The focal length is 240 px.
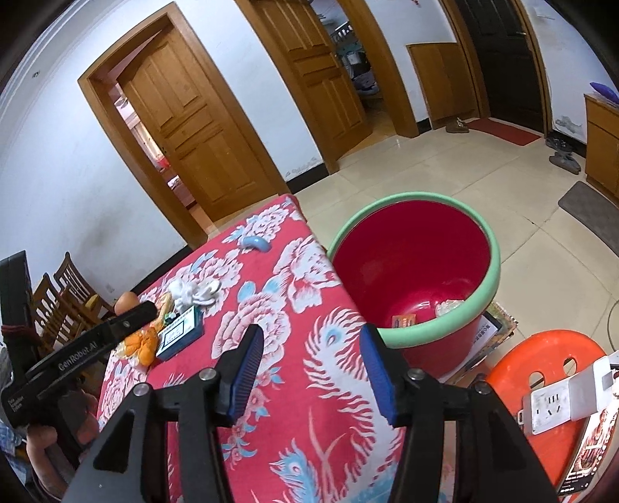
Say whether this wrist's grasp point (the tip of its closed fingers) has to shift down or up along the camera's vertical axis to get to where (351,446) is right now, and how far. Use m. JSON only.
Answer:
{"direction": "down", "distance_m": 0.096}

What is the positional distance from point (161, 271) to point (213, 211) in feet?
2.558

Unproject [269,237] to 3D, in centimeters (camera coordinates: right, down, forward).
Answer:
(-7.1, -5.4, 39.9)

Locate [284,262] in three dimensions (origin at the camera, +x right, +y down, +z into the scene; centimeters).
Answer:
(-3.7, -0.8, 32.9)

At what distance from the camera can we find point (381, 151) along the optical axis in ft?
6.019

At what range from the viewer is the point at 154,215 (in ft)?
5.335

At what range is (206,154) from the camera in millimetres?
1774

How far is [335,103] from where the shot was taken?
1.858 m

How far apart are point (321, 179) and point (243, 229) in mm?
1562

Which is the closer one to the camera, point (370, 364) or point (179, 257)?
point (370, 364)

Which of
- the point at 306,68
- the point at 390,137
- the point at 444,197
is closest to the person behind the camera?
the point at 444,197

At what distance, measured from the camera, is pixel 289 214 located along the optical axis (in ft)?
1.403

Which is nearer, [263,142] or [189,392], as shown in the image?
[189,392]

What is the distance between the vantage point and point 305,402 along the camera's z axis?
18.0 cm

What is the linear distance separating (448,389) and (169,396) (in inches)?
4.07

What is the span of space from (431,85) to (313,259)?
7.613 ft

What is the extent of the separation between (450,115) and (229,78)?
6.696 feet

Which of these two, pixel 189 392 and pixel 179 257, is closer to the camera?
pixel 189 392

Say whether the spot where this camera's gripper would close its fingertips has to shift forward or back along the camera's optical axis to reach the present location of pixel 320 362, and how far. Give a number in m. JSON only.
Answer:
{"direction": "forward", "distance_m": 0.073}

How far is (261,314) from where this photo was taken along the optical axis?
278 millimetres

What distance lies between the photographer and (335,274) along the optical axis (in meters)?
0.275

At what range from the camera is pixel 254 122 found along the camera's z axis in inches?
57.48

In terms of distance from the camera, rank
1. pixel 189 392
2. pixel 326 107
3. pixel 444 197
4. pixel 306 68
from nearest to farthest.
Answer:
pixel 189 392 < pixel 444 197 < pixel 306 68 < pixel 326 107

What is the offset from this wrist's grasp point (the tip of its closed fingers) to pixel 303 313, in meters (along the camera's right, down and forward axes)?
(-0.009, 0.011, 0.123)

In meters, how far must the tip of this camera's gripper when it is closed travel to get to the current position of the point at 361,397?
0.083

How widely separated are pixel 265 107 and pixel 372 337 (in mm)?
1809

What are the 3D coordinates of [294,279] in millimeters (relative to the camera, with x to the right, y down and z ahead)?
(-20, 14, 296)
